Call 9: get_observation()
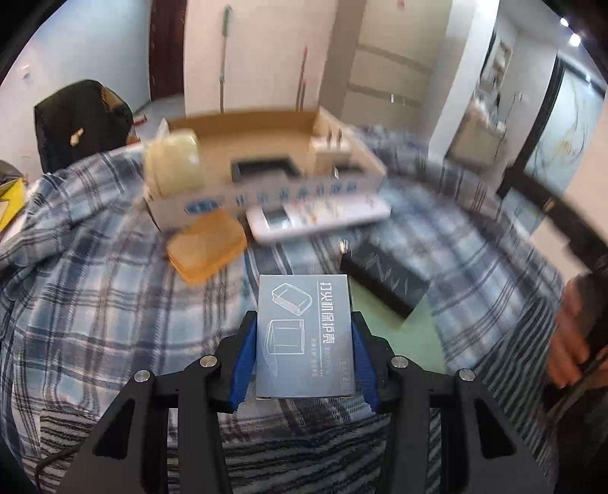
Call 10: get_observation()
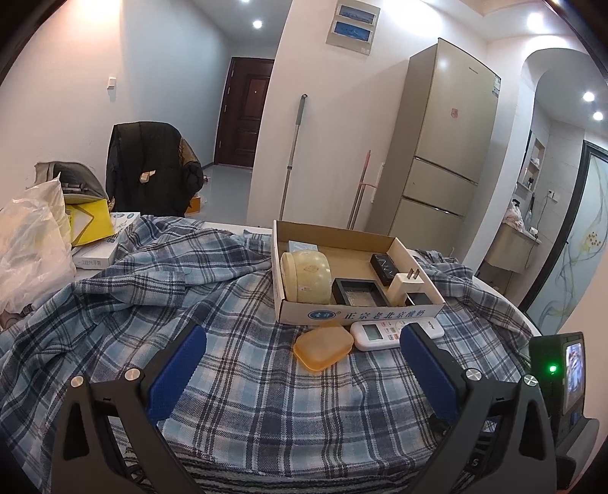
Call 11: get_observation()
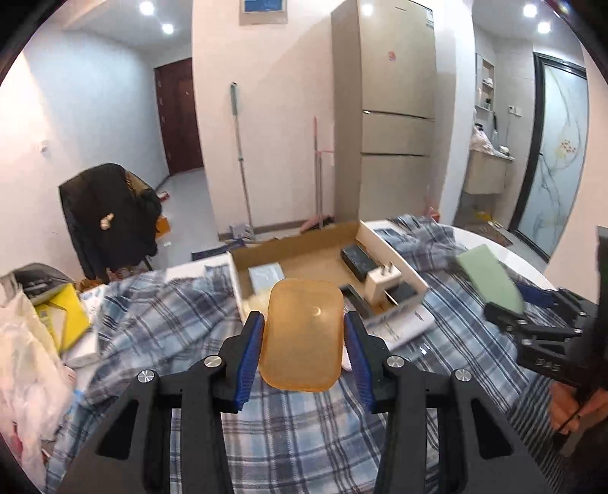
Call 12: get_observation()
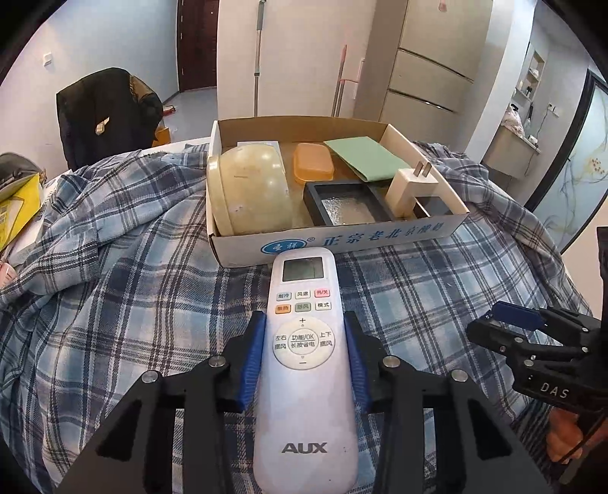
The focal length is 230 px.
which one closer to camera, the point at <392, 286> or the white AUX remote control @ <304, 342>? The white AUX remote control @ <304, 342>
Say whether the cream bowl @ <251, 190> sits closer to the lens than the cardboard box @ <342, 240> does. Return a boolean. True
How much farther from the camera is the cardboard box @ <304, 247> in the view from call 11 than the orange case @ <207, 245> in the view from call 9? 233 mm
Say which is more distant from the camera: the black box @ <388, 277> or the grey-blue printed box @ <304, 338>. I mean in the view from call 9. The black box
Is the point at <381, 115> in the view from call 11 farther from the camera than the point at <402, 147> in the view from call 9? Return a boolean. True
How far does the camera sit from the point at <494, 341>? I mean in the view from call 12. 115 mm
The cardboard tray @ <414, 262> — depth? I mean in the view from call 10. 370 mm
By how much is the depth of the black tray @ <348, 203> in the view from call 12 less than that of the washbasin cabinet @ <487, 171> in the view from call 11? 1229 mm
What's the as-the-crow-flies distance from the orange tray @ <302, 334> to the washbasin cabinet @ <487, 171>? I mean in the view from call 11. 2196 mm
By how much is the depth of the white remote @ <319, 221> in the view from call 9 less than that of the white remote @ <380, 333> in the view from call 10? 54 mm
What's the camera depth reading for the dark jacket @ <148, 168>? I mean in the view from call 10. 1066 mm
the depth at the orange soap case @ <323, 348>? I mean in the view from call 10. 217 mm
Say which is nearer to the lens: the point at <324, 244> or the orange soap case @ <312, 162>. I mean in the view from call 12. The point at <324, 244>
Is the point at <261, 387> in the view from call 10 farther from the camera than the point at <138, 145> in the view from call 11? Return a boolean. False
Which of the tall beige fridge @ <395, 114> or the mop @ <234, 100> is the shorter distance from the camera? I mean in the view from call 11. The tall beige fridge
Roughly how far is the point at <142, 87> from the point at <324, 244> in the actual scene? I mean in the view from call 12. 1384 mm
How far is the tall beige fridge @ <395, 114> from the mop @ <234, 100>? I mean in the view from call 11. 998 mm
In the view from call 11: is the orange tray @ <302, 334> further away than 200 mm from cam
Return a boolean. False
